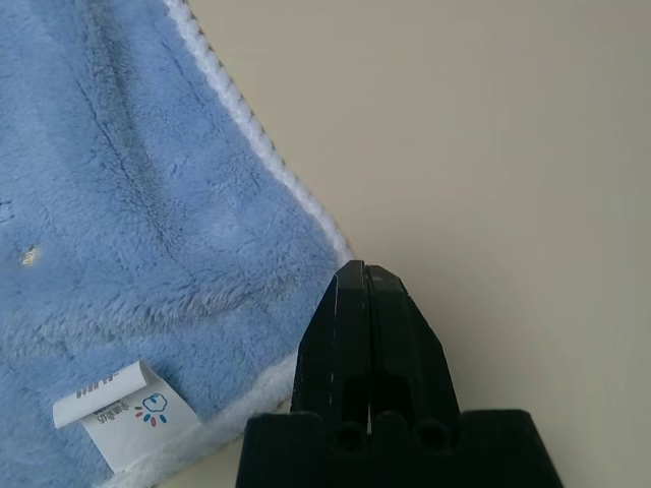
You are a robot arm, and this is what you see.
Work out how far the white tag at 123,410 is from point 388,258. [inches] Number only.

3.5

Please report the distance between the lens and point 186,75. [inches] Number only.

5.1

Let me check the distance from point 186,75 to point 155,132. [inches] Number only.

0.9

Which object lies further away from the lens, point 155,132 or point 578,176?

point 578,176

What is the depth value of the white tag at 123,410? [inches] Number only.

4.1

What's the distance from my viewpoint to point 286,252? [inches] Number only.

4.8

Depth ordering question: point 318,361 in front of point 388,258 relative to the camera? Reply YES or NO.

YES.

